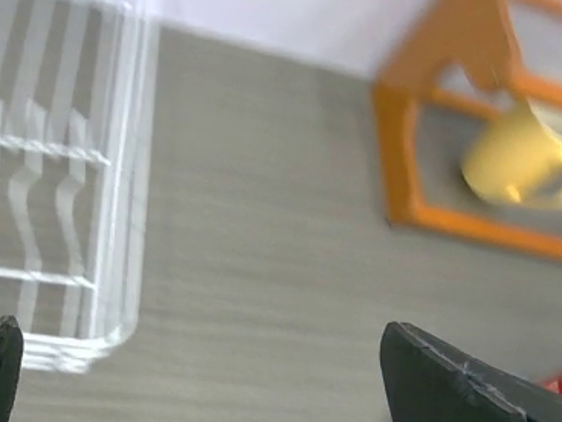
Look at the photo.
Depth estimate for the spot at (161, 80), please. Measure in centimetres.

I'd say 56 centimetres.

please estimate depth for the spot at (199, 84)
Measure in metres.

The depth is 0.58 metres.

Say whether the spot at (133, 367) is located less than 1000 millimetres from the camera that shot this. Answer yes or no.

yes

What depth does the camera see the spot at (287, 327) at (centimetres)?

The camera is 47 centimetres from the spot at (287, 327).

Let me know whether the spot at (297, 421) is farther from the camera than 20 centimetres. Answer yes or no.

yes

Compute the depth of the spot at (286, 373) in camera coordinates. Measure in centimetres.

The spot at (286, 373) sits about 45 centimetres away.

